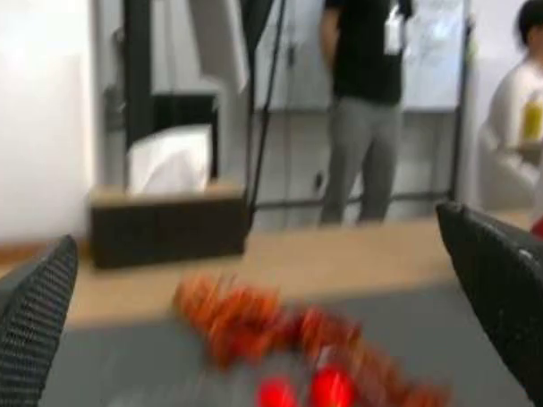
> Identify whichever of point <420, 72> and point <20, 28> lies farther from the camera.
point <420, 72>
> What's the depth of point <436, 264> in this frame? Answer in centimetres. Number only.
69.6
> Report the depth value at point <451, 38>. Answer in centimetres. Number only.
292.5
> Find the distance between point <450, 133> and the camera. Answer in centimetres. Number only.
323.8
> Give me the range from the camera to point <203, 264>. Answer in centimetres. Number only.
64.0
